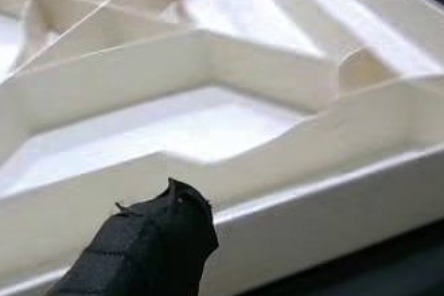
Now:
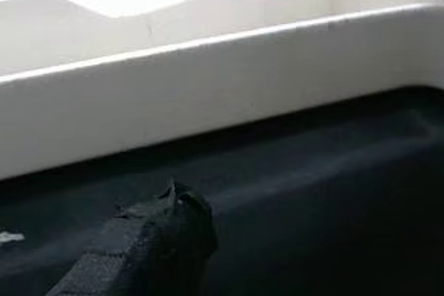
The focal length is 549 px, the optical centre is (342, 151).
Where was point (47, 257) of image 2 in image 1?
out of view
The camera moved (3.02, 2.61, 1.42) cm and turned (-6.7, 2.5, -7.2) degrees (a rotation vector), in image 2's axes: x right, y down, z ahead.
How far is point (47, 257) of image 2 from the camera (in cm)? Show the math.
Same point in image 1: out of view, so can't triangulate
Depth by eye ≈ 15.6 cm
